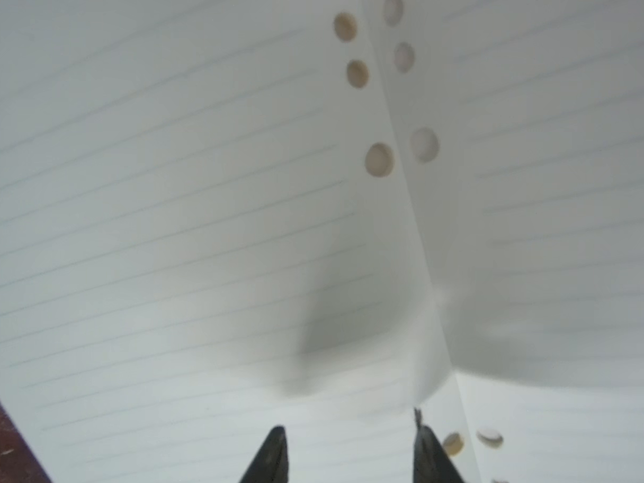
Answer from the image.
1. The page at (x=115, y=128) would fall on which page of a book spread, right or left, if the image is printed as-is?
Left.
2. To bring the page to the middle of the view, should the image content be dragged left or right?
Right.
